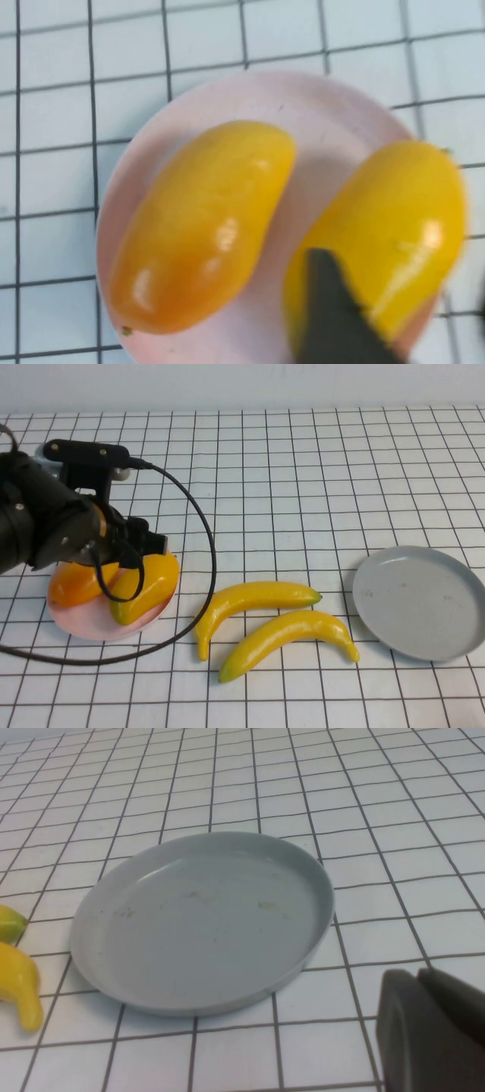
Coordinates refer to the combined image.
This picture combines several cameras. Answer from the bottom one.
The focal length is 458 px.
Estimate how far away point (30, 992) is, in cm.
31.4
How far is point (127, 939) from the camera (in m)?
0.361
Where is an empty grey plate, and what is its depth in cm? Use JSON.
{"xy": [205, 922], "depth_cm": 36.4}
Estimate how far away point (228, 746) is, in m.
0.658
